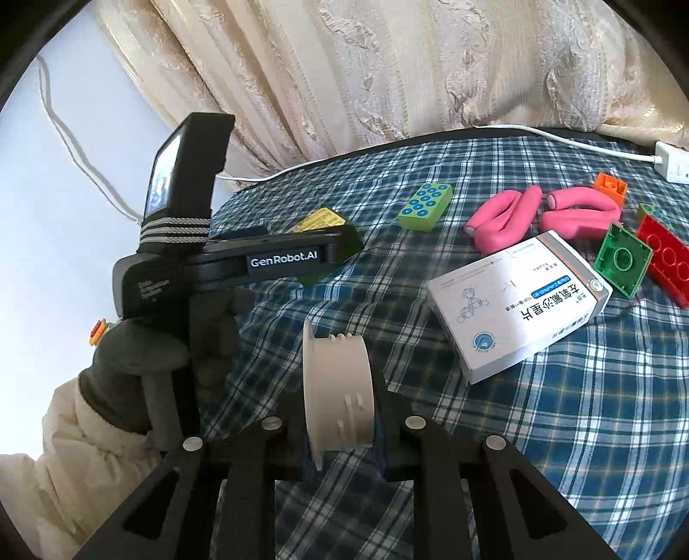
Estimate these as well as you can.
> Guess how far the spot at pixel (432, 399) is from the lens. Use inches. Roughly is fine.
The depth is 5 inches.
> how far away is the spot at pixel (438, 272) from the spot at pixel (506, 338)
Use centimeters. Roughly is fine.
8 centimeters
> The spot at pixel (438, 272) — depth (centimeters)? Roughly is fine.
18 centimeters, roughly.
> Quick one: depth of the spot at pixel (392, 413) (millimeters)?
I'd estimate 85 millimeters.
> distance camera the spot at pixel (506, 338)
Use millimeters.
The spot at pixel (506, 338) sits about 108 millimeters away.
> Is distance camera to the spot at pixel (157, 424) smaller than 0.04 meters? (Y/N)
N.
